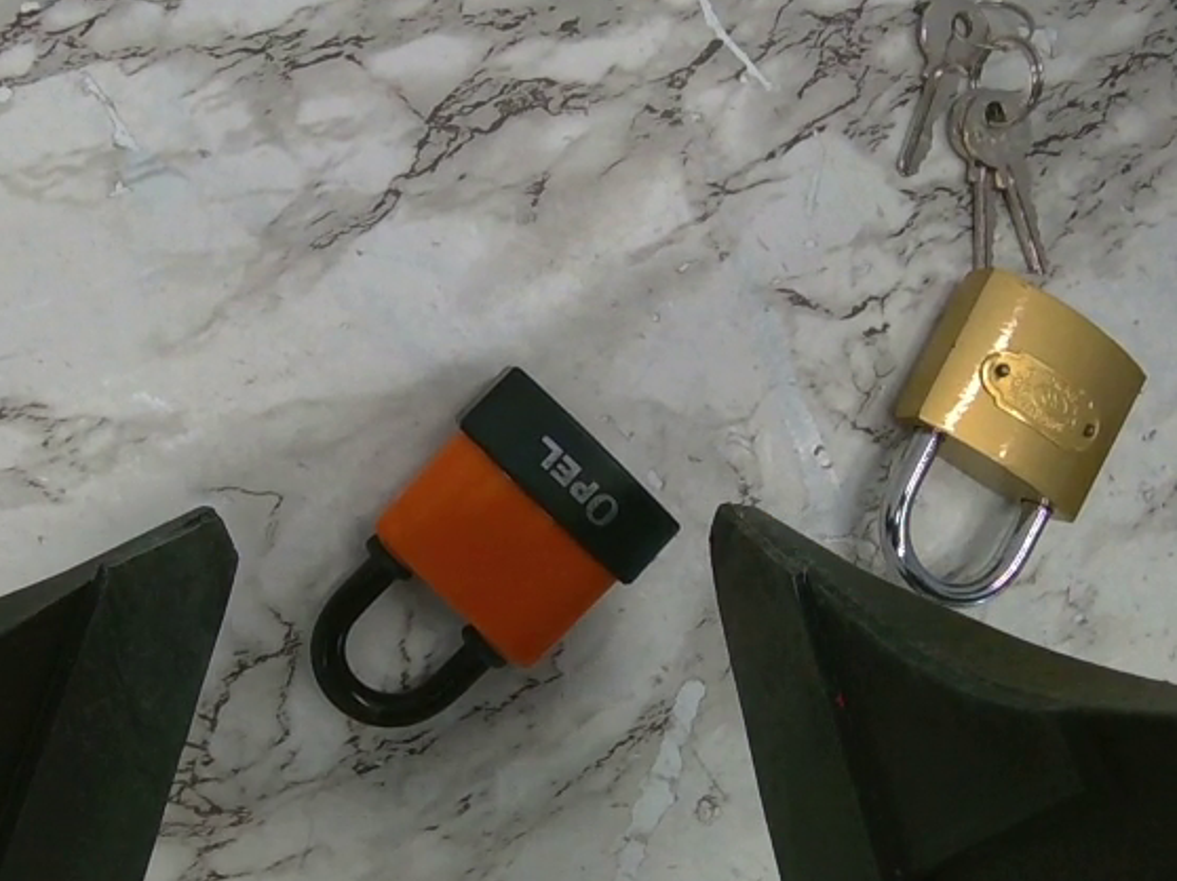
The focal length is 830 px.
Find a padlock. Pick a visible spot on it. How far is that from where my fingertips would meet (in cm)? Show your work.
Where the fingertips would meet: pixel (469, 525), depth ≈ 14.9 cm
Padlock: pixel (524, 521), depth ≈ 15.3 cm
Ahead = object depth - fingertip depth = 15.3 - 14.9 = 0.4 cm
Right of the fingertips ≈ 1.0 cm
Down from the fingertips ≈ 0.0 cm
Total distance = √(ahead² + right² + down²) = √(0.4² + 1.0² + 0.0²) = 1.1 cm
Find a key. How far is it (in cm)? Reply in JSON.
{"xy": [954, 26], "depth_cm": 19.2}
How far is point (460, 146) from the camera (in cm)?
17.3
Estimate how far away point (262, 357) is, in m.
0.166
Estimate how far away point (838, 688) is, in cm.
9.5
